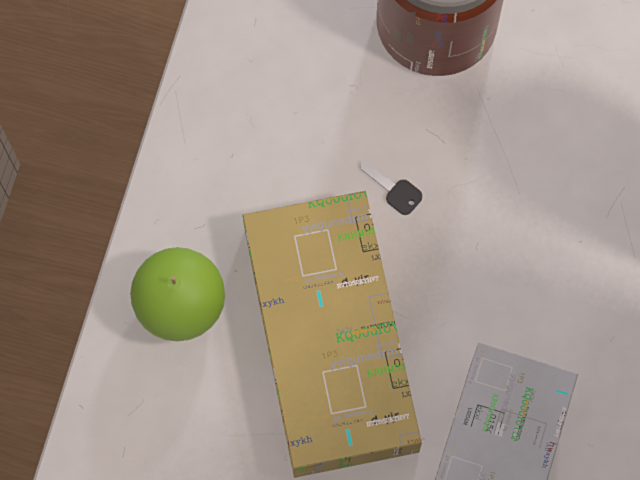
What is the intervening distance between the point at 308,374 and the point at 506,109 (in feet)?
0.813

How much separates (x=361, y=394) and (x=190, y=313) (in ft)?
0.407

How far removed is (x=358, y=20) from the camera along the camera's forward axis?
4.171 feet

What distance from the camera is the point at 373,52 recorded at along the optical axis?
1.264 meters

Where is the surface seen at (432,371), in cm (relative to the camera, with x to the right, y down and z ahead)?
(7.6, 8.9, 119.4)

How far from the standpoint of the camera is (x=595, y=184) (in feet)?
4.047

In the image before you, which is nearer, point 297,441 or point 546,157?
point 297,441

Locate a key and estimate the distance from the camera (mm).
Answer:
[396,191], 1229 mm

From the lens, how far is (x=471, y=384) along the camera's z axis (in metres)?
1.118

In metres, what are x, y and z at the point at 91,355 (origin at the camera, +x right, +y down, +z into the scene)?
(-0.156, 0.079, 1.198)

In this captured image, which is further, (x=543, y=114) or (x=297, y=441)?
(x=543, y=114)

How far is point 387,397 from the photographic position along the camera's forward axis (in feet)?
3.779

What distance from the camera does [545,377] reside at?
1119mm

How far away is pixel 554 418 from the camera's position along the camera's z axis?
3.645 ft

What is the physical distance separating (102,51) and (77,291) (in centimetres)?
31.6

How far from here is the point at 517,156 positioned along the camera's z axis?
124.0 centimetres

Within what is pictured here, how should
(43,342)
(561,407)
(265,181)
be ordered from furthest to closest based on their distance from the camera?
1. (43,342)
2. (265,181)
3. (561,407)

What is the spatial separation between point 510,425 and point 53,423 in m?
0.309
